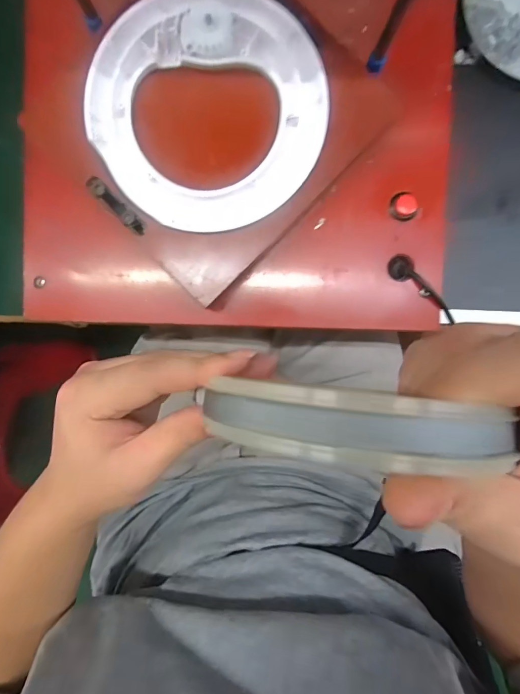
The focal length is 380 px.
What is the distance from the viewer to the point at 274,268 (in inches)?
9.84

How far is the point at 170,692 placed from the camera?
22.4cm

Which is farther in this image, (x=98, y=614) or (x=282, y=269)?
(x=98, y=614)

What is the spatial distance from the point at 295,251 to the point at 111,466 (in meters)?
0.172

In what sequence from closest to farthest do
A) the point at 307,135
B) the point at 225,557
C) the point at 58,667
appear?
the point at 307,135 → the point at 58,667 → the point at 225,557

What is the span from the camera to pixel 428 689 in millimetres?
218

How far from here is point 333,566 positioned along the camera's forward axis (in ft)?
1.075

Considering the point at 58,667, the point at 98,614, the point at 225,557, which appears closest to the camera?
the point at 58,667

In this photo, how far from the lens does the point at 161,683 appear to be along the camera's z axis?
0.753 ft

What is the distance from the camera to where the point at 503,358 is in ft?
0.379

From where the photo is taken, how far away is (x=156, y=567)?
1.184 ft

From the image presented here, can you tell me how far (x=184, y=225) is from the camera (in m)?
0.213

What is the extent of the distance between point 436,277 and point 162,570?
13.39 inches

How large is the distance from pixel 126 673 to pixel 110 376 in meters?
0.185

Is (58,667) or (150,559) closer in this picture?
(58,667)

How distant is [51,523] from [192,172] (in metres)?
0.224

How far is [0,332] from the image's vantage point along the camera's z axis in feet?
1.763

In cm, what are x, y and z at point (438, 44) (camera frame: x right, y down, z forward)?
(11.3, -19.2, 23.5)

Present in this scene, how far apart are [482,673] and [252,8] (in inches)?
20.31

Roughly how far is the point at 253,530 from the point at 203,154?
31.7 cm

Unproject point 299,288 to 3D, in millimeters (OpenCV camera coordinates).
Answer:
(26, -40, 252)

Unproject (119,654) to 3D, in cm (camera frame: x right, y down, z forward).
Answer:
(-9.0, 19.5, 24.6)

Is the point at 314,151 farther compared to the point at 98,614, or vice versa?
the point at 98,614
